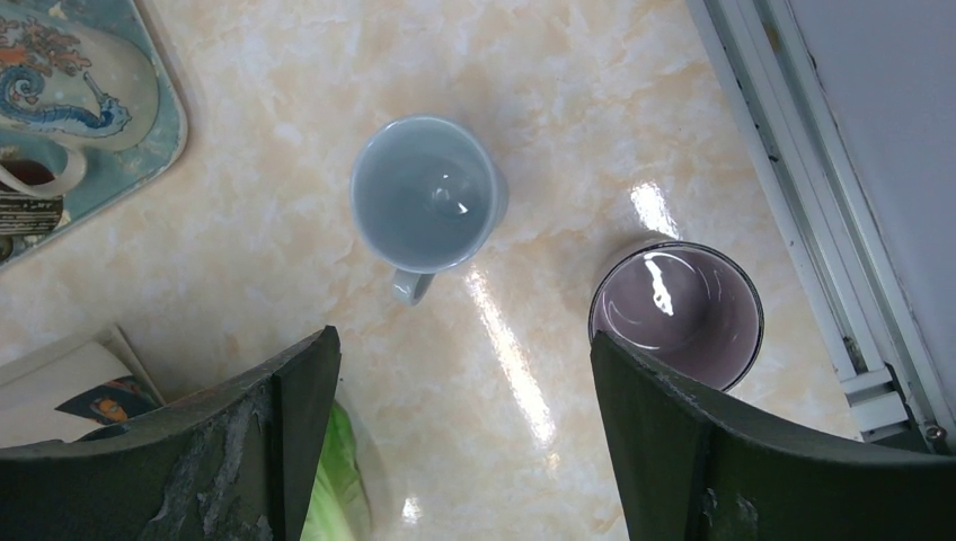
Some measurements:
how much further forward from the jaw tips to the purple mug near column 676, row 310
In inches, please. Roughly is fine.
approx. 5 in
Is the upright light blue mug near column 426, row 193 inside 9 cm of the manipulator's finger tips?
nope
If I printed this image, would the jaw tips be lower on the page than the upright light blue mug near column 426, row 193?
yep
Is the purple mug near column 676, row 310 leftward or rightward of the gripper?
right
